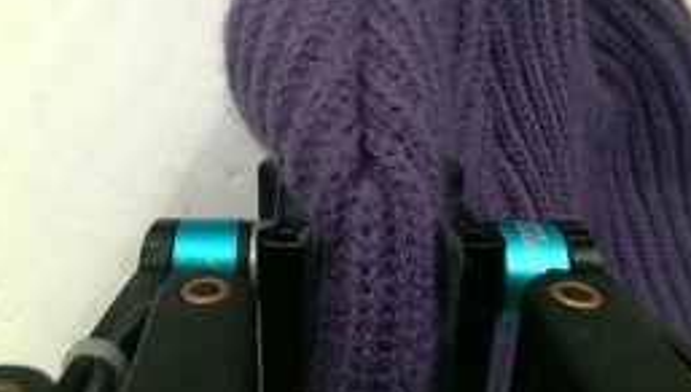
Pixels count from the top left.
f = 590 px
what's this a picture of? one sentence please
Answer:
it's a close-up of a black gripper with shiny teal parts holding a bunched-up piece of purple ribbed knit fabric.
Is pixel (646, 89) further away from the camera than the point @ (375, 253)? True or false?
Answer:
True
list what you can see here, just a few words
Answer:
purple knit fabric, black and teal gripper, pale surface
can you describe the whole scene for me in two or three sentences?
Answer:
a fold of purple ribbed knitwear is pinched between two black gripper jaws, with more of the fabric spreading off to the right. the gripper has shiny teal cylinders and brass-coloured rings on its black arms. behind it all is a plain, pale surface, mostly visible on the left.
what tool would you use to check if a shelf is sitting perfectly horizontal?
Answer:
a spirit level
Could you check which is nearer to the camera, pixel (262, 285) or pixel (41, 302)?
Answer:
Pixel (262, 285) is in front.
